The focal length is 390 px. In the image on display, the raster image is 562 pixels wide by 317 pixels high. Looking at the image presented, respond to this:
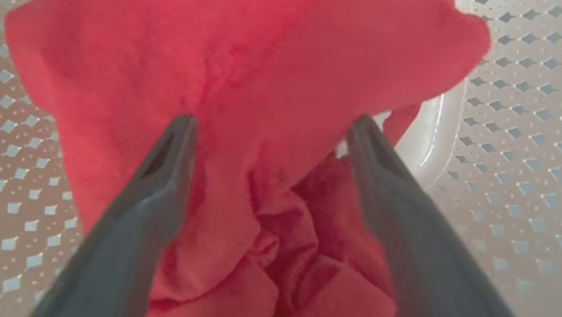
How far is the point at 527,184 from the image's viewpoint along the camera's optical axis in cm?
20.6

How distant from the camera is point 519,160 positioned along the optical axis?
213mm

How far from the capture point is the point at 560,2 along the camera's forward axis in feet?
0.585

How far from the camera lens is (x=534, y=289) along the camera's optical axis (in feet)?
0.585

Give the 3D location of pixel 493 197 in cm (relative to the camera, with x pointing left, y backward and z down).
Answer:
(-12.3, -22.5, 2.2)

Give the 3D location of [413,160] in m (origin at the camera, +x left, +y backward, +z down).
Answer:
(-0.089, -0.261, 0.001)

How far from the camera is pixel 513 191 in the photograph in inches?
8.40

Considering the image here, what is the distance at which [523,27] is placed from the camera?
0.668 feet

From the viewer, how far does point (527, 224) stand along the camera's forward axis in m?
0.199

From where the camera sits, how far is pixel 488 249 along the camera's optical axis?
210 millimetres

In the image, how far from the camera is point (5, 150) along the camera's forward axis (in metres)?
0.181
